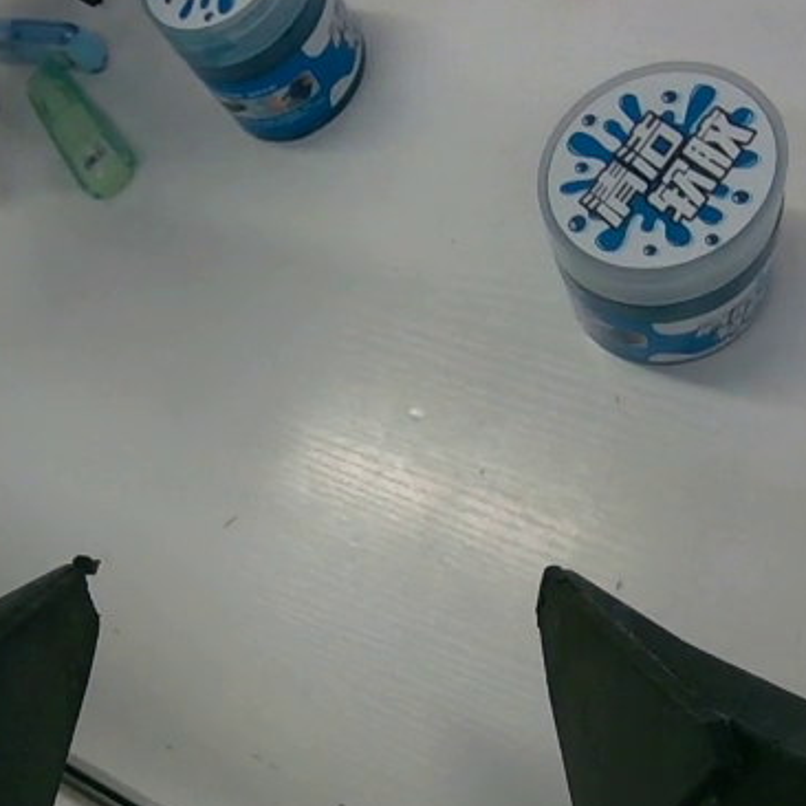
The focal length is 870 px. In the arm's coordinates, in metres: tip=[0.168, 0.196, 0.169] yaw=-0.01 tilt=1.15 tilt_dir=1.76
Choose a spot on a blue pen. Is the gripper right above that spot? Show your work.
Blue pen: at (27, 42)
Where the gripper would land: (521, 639)
Gap right in the image ~ -0.217 m
Gap up in the image ~ 0.282 m
Image right, in the arm's axes = (cos(yaw), sin(yaw)) = (cos(-0.01), sin(-0.01)) = (1.000, -0.010)
Image up, in the arm's axes = (-sin(yaw), cos(yaw)) = (0.010, 1.000)
Move = gap right * image right + gap up * image up = -0.217 * (1.000, -0.010) + 0.282 * (0.010, 1.000) = (-0.214, 0.284) m
New position = tip + move = (0.168, 0.196) + (-0.214, 0.284) = (-0.046, 0.480) m
Length of the move = sqrt((-0.214)**2 + 0.284**2) = 0.356 m
Lined up (within 0.02 m)? 0.356 >= 0.02, so no
